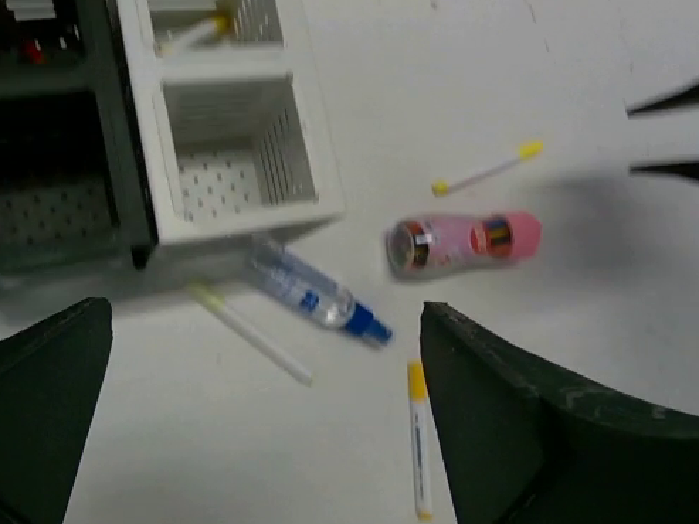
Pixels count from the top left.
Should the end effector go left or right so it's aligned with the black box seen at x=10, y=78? Left, as far as I can tell.
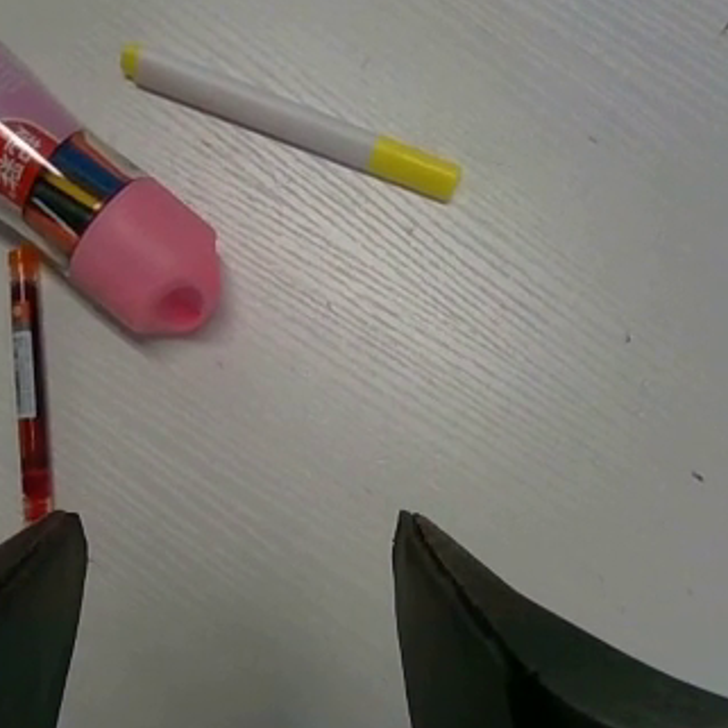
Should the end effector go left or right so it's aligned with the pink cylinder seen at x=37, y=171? Left, as far as I can tell.
